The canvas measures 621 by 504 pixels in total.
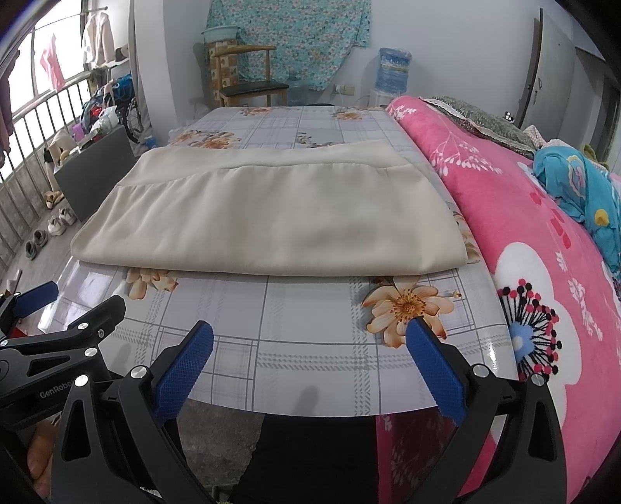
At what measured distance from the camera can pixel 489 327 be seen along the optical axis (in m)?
0.18

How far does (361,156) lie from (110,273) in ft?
1.25

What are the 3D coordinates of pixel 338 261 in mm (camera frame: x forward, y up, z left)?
(227, -5, -30)

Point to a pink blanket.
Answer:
(524,240)

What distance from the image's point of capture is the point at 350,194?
265 mm

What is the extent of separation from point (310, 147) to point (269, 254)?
0.30 meters

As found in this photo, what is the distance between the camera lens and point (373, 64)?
4.733ft

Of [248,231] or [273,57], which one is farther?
[273,57]

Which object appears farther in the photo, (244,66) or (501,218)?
(244,66)

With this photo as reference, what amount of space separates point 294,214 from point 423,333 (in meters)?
0.19

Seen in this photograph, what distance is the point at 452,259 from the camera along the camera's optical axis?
0.717 feet

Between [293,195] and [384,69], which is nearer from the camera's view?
[293,195]

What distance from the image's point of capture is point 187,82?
1.33 meters

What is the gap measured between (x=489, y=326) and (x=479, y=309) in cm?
2.1

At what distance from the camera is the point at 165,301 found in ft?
0.69

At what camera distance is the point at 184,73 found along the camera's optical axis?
124.4cm

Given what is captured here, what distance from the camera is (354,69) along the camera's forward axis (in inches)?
59.36

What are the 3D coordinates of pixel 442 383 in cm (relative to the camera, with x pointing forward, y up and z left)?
(6.8, -4.6, -4.9)
